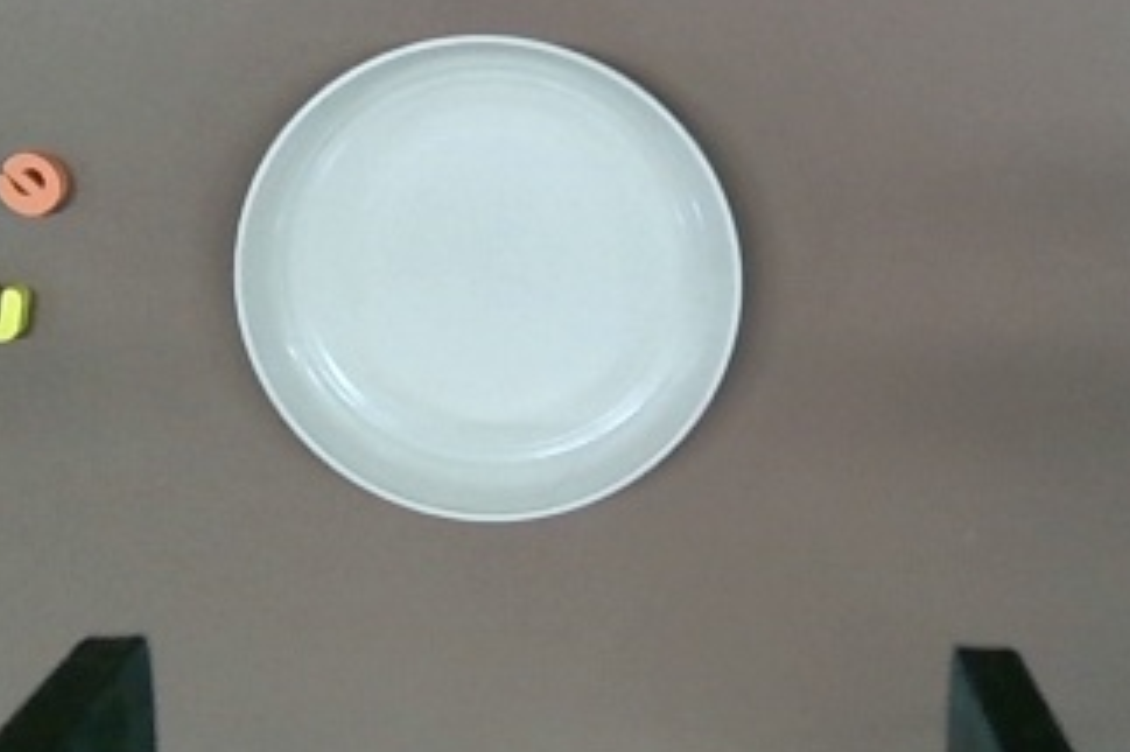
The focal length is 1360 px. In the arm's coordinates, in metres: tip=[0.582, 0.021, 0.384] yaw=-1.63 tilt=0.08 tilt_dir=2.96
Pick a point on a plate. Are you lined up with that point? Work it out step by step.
Plate: pixel (484, 264)
Where the gripper would land: (624, 151)
Error right in the picture ≈ -0.057 m
Error up in the picture ≈ -0.046 m
Picture right, in the arm's axes = (cos(yaw), sin(yaw)) = (cos(-1.63), sin(-1.63)) = (-0.059, -0.998)
Picture up, in the arm's axes = (-sin(yaw), cos(yaw)) = (0.998, -0.059)
Move = error right × picture right + error up × picture up = -0.057 × (-0.059, -0.998) + (-0.046) × (0.998, -0.059) = (-0.043, 0.060) m
Goal = tip + move = (0.582, 0.021) + (-0.043, 0.060) = (0.539, 0.081) m
Distance to move = √((-0.043)² + 0.060²) = 0.074 m
Lined up (within 0.02 m)? 0.074 ≥ 0.02, so no
